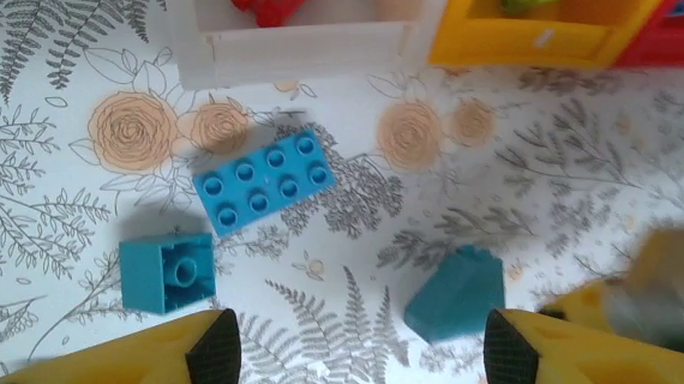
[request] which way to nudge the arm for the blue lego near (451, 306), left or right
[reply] From what I can see, right.
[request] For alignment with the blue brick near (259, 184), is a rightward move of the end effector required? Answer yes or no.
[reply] No.
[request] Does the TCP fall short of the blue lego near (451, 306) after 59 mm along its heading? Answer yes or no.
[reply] Yes.
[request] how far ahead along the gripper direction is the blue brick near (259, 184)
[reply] Around 13.0 cm forward.
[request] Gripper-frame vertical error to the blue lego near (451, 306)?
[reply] Shift 10.3 cm down.
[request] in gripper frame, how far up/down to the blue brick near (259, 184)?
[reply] You'd move 3.8 cm down.
